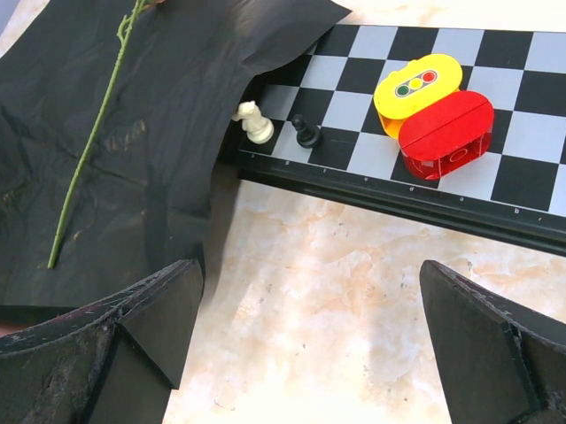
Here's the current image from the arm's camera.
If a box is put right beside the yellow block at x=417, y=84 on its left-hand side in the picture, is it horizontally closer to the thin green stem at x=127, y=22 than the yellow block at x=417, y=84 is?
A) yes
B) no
A) yes

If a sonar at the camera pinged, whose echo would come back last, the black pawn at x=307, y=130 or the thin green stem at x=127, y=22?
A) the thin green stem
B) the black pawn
A) the thin green stem

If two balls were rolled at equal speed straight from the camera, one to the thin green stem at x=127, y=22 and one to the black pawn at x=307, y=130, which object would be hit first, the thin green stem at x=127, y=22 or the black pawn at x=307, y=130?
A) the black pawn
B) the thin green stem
A) the black pawn

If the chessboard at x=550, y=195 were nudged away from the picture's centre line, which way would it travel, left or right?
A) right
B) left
A) right

